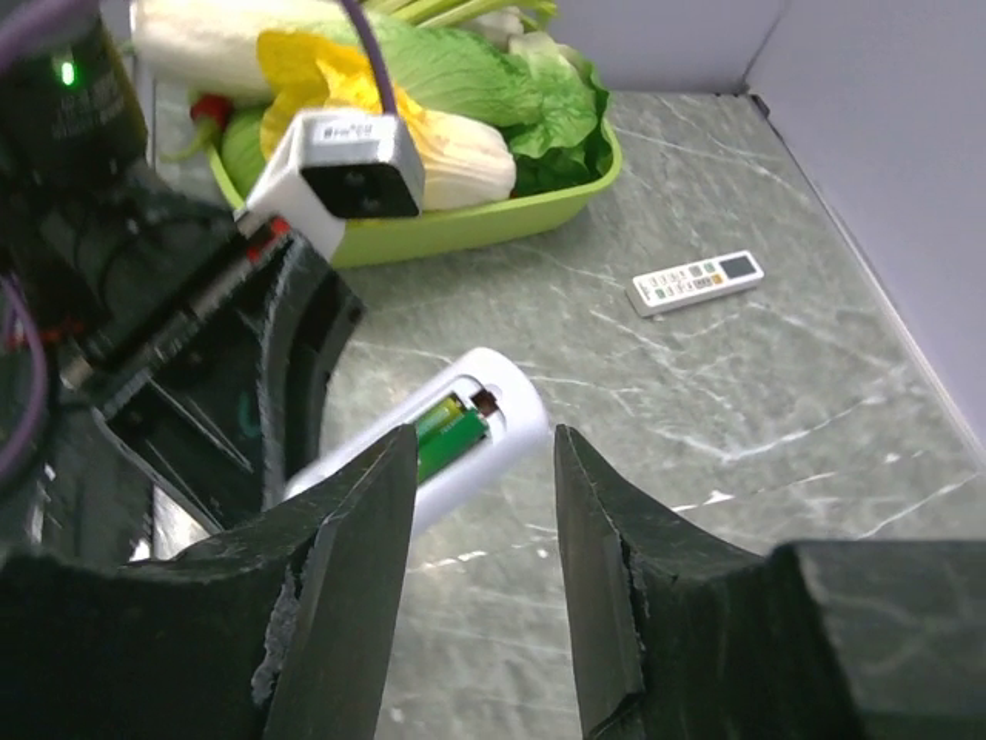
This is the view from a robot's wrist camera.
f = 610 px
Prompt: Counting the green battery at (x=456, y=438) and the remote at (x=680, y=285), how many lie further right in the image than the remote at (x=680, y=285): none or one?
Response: None

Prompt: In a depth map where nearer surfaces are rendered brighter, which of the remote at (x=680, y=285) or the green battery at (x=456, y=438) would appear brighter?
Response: The green battery

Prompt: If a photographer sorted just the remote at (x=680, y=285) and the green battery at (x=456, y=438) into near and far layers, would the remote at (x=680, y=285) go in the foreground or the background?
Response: The background

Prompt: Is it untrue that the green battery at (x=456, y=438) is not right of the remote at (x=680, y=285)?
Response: No

